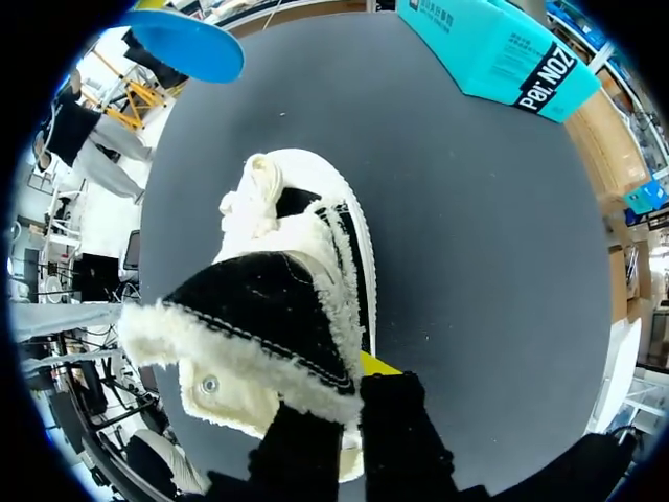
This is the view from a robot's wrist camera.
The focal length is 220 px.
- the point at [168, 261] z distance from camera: 0.189 m
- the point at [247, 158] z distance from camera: 0.192 m
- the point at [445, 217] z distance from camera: 0.176 m
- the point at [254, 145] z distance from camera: 0.193 m
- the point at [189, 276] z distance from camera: 0.185 m
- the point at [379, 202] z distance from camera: 0.180 m
